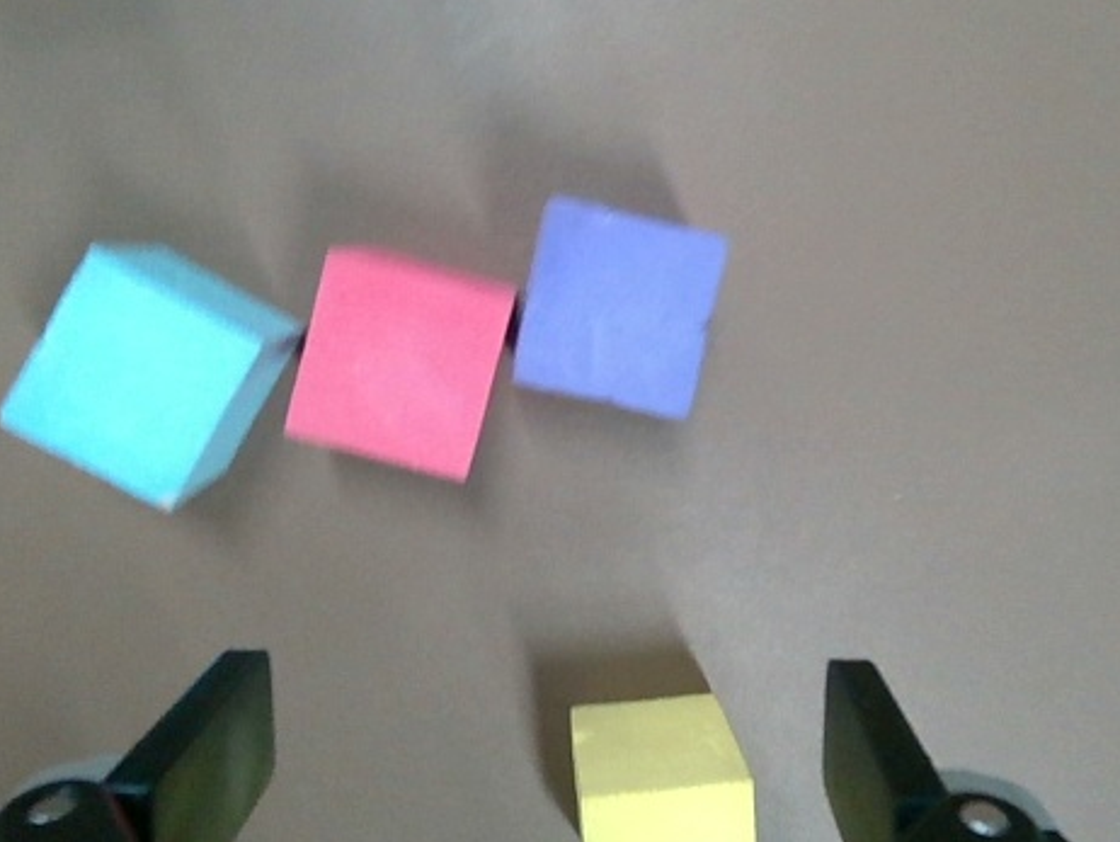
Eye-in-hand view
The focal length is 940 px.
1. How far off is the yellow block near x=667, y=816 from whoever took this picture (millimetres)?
roughly 312 millimetres
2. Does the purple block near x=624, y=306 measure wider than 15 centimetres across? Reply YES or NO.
NO
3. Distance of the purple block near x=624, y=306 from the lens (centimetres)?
roughly 29.9 centimetres
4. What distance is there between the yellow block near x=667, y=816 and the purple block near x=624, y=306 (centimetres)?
roughly 17.0 centimetres
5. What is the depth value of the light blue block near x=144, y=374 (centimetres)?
roughly 28.8 centimetres
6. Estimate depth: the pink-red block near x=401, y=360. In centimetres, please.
roughly 29.3 centimetres
